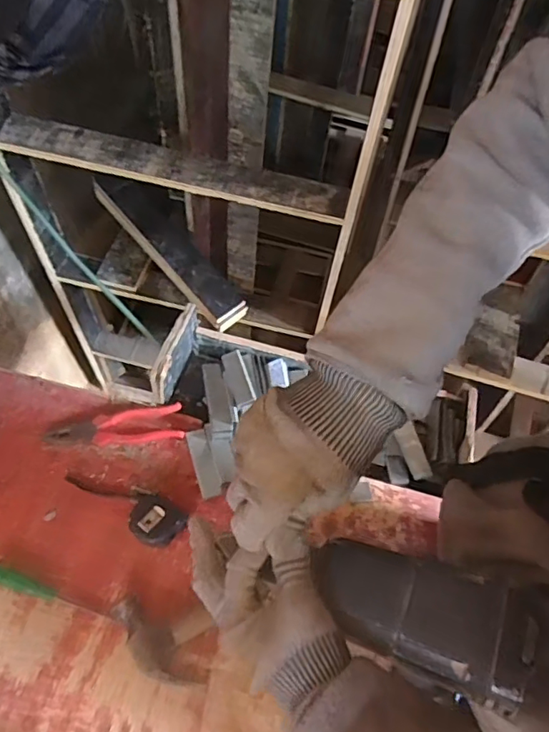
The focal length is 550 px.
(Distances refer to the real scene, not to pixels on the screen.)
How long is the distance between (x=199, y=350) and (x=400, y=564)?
0.579m

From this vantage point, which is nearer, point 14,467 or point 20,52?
point 20,52

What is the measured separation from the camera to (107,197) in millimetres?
1070

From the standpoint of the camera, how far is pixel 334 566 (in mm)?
386

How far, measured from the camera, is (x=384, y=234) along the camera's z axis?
1636 mm

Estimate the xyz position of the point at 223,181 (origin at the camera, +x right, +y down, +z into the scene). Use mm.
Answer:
(-72, -260, 778)

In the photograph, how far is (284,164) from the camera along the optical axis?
176.0cm

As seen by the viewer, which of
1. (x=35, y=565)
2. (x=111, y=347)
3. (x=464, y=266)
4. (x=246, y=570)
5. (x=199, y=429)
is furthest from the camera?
(x=111, y=347)

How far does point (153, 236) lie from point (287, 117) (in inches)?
26.38

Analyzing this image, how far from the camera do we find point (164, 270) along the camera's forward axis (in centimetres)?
106.5

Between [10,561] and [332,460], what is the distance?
0.560 meters

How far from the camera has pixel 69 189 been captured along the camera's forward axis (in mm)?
1225

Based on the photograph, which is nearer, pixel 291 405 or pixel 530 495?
pixel 291 405

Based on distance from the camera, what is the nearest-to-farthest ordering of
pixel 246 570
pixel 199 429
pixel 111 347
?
1. pixel 246 570
2. pixel 199 429
3. pixel 111 347

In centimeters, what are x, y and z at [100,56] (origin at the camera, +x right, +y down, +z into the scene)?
(-34.7, -61.8, 109.6)

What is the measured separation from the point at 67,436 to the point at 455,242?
630 millimetres

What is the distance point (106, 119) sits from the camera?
4.030 feet

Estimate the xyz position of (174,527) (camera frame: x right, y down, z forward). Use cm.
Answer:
(-13.1, 21.0, 71.8)

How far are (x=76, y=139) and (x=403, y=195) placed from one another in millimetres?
1395

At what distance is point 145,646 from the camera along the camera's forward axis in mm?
647

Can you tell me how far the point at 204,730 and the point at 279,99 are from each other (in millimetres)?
1354

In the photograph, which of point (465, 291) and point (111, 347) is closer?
point (465, 291)

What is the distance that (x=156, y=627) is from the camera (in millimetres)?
664
